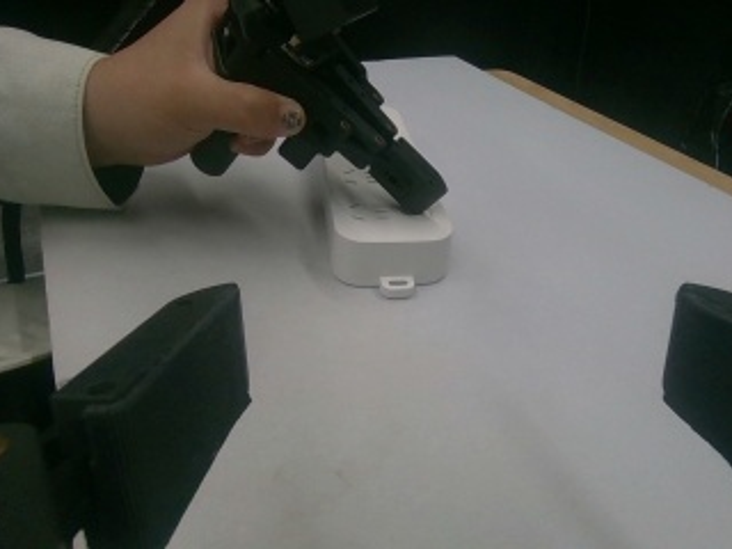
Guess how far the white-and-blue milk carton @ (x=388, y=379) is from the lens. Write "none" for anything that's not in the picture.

none

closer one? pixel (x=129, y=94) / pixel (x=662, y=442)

pixel (x=662, y=442)

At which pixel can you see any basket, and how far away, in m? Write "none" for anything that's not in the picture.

none

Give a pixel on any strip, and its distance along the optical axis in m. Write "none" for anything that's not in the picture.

(x=394, y=243), 0.264 m

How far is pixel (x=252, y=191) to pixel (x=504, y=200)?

0.185 m

